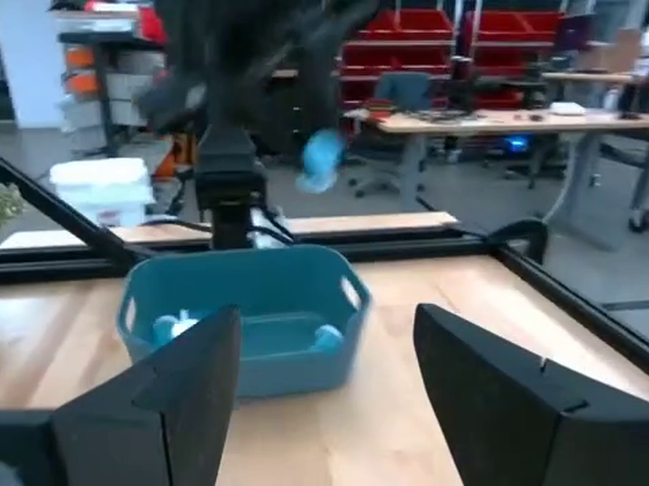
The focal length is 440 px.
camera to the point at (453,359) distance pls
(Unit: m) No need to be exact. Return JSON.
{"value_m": 0.1}
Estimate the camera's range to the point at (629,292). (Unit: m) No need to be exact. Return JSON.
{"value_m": 2.4}
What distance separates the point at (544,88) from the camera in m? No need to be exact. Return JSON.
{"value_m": 3.7}
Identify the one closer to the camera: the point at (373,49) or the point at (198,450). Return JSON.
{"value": "point at (198,450)"}
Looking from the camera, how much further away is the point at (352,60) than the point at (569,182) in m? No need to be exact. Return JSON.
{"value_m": 1.0}
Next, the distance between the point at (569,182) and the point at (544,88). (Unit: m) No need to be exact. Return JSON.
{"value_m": 1.1}
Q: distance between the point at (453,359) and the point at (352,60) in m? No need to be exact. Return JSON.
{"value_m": 4.3}
